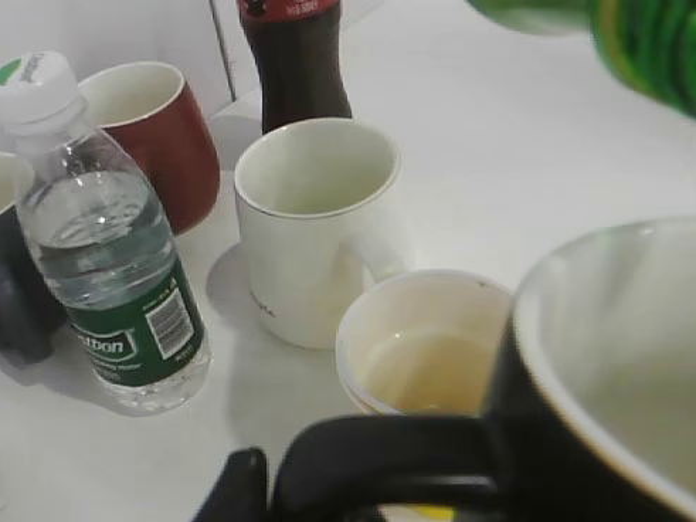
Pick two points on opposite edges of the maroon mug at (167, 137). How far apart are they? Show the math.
True size ≈ 10.3 cm
Edge pixels: (116, 66), (214, 202)
Size in the image = √((214 − 116)² + (202 − 66)²) = 168 px
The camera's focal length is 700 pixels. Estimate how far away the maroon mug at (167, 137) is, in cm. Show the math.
Depth = focal length × true size ÷ size in the image = 700 × 10.3 ÷ 168 = 42.9 cm
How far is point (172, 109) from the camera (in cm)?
40.9
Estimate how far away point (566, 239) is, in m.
0.387
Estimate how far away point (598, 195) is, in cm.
40.8
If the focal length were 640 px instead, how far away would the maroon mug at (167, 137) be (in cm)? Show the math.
Depth = focal length × true size ÷ size in the image = 640 × 10.3 ÷ 168 = 39.2 cm
